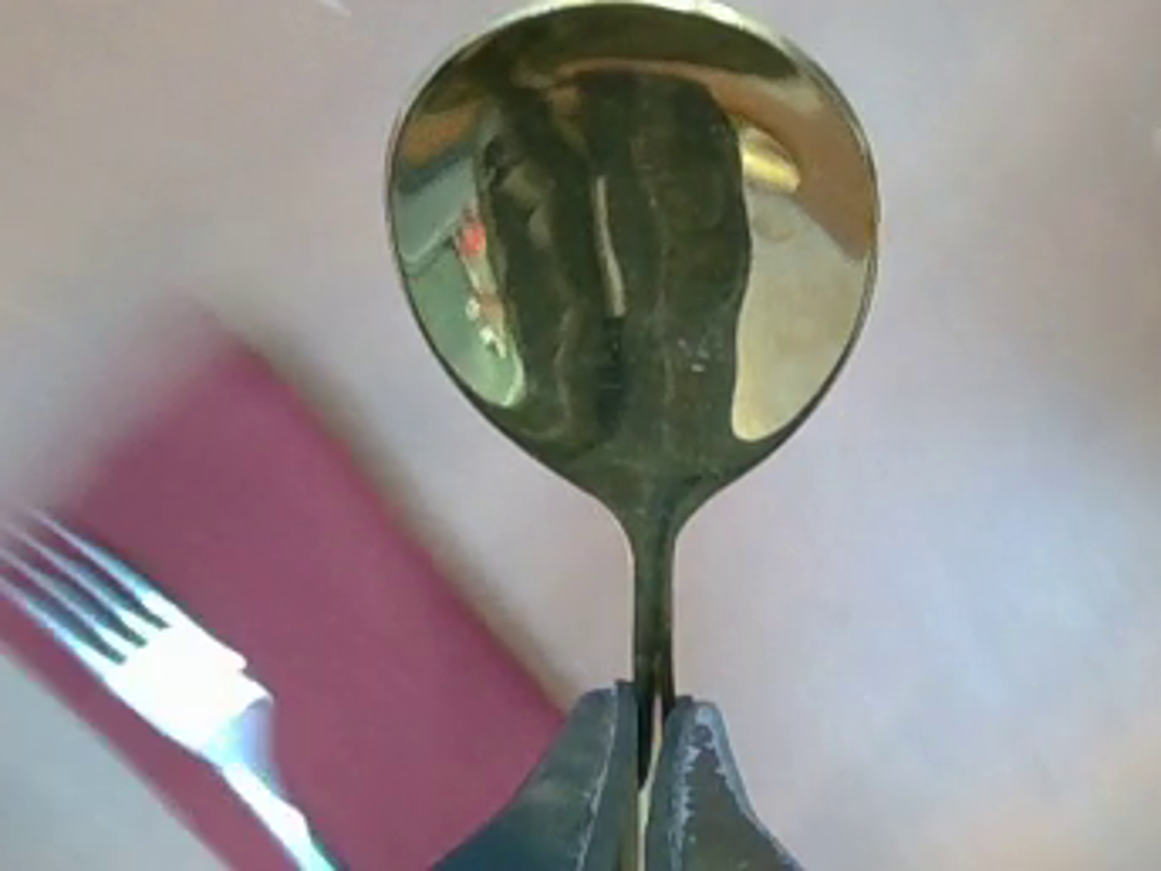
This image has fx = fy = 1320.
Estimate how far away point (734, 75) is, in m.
0.11
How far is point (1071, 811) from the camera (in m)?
0.37
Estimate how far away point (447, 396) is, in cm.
34.9
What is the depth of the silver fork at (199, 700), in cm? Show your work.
True span ≈ 2.7 cm
Edges: (167, 734), (242, 656)
Span in pixels = √((242 − 167)² + (734 − 656)²) = 108 px
Distance = focal length × true span / span in pixels = 1320 × 2.7 / 108 = 33.0 cm
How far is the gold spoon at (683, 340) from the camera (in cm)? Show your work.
True span ≈ 3.8 cm
Edges: (503, 431), (874, 245)
Span in pixels = √((874 − 503)² + (431 − 245)²) = 415 px
Distance = focal length × true span / span in pixels = 1320 × 3.8 / 415 = 12.1 cm
